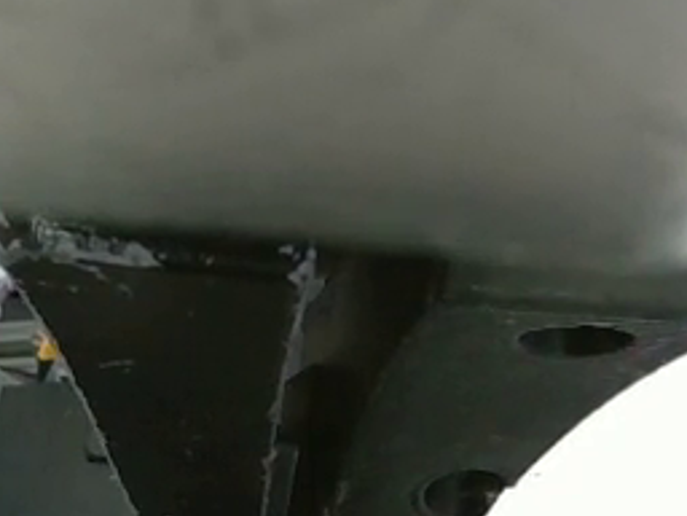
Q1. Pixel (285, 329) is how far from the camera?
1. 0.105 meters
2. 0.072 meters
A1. 2. 0.072 meters

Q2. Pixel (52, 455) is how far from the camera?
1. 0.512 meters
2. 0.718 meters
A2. 1. 0.512 meters

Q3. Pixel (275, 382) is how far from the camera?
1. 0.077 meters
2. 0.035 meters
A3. 1. 0.077 meters

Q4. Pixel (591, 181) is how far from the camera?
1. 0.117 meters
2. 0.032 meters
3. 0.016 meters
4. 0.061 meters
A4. 4. 0.061 meters

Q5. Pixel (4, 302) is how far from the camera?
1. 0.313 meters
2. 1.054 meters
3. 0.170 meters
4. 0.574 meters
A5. 4. 0.574 meters

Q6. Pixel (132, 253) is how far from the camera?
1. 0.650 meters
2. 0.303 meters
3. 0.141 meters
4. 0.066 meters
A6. 4. 0.066 meters

